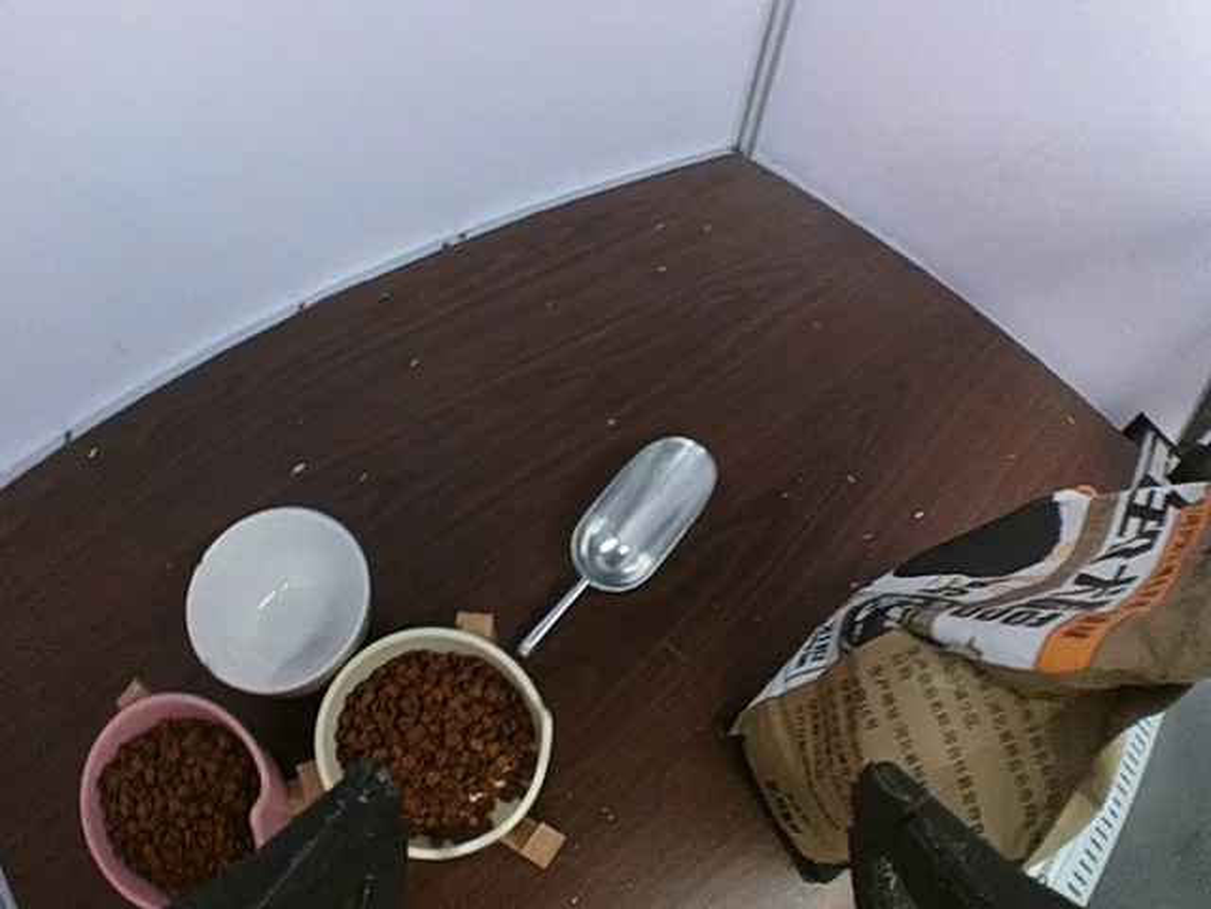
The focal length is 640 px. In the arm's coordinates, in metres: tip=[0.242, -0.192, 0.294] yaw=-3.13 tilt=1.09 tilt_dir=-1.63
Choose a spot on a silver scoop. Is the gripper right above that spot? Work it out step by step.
Silver scoop: pixel (629, 531)
Going straight down, the gripper lands at: (560, 870)
Error right in the image ≈ 0.033 m
Error up in the image ≈ 0.212 m
Image right, in the arm's axes = (cos(yaw), sin(yaw)) = (cos(-3.13), sin(-3.13)) = (-1.000, -0.012)
Image up, in the arm's axes = (-sin(yaw), cos(yaw)) = (0.012, -1.000)
Move = error right · image right + error up · image up = 0.033 · (-1.000, -0.012) + 0.212 · (0.012, -1.000) = (-0.030, -0.212) m
New position = tip + move = (0.242, -0.192) + (-0.030, -0.212) = (0.212, -0.404) m
Distance to move = √((-0.030)² + (-0.212)²) = 0.214 m
Lined up (within 0.02 m)? 0.214 ≥ 0.02, so no
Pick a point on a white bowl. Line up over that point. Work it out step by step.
White bowl: pixel (279, 588)
Going straight down, the gripper lands at: (560, 870)
Error right in the image ≈ -0.191 m
Error up in the image ≈ 0.148 m
Image right, in the arm's axes = (cos(yaw), sin(yaw)) = (cos(-3.13), sin(-3.13)) = (-1.000, -0.012)
Image up, in the arm's axes = (-sin(yaw), cos(yaw)) = (0.012, -1.000)
Move = error right · image right + error up · image up = -0.191 · (-1.000, -0.012) + 0.148 · (0.012, -1.000) = (0.193, -0.146) m
New position = tip + move = (0.242, -0.192) + (0.193, -0.146) = (0.435, -0.338) m
Distance to move = √(0.193² + (-0.146)²) = 0.242 m
Lined up already (within 0.02 m)? 0.242 ≥ 0.02, so no
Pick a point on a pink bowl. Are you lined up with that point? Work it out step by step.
Pink bowl: pixel (271, 813)
Going straight down, the gripper lands at: (560, 870)
Error right in the image ≈ -0.151 m
Error up in the image ≈ 0.007 m
Image right, in the arm's axes = (cos(yaw), sin(yaw)) = (cos(-3.13), sin(-3.13)) = (-1.000, -0.012)
Image up, in the arm's axes = (-sin(yaw), cos(yaw)) = (0.012, -1.000)
Move = error right · image right + error up · image up = -0.151 · (-1.000, -0.012) + 0.007 · (0.012, -1.000) = (0.151, -0.005) m
New position = tip + move = (0.242, -0.192) + (0.151, -0.005) = (0.393, -0.197) m
Distance to move = √(0.151² + (-0.005)²) = 0.151 m
Lined up (within 0.02 m)? 0.151 ≥ 0.02, so no
